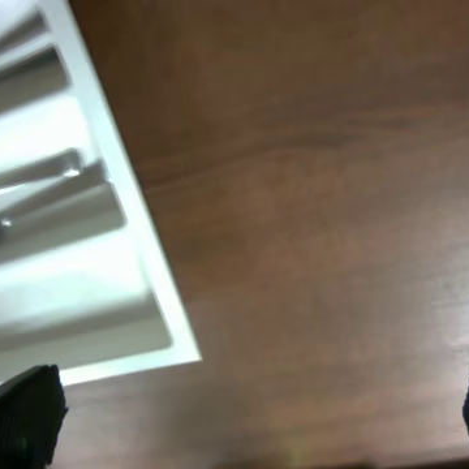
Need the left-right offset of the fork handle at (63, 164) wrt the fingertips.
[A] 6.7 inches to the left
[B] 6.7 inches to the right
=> [A] 6.7 inches to the left
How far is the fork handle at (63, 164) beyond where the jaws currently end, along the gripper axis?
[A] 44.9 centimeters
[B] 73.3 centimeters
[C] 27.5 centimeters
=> [C] 27.5 centimeters
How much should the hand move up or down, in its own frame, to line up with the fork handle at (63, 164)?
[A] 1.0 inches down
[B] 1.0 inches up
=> [A] 1.0 inches down
